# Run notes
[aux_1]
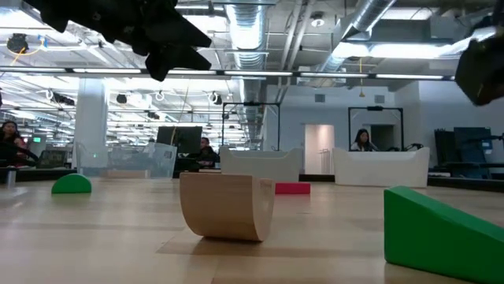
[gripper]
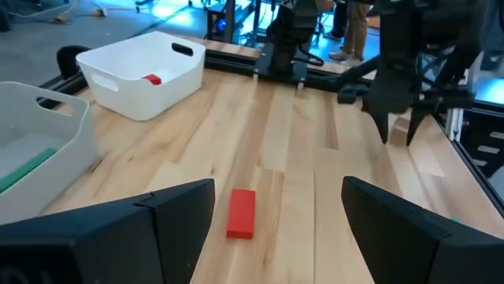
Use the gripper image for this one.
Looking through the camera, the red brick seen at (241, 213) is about 30.3 centimeters away.
